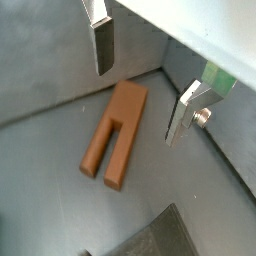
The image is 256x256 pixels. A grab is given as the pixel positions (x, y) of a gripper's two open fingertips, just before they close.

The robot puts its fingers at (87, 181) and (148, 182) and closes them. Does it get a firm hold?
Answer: No

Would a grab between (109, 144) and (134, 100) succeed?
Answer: No

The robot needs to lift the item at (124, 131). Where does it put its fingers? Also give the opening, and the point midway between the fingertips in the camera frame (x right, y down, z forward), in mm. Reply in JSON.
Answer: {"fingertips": [[97, 121], [141, 139]], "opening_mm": 82, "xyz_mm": [-11, 2, 269]}

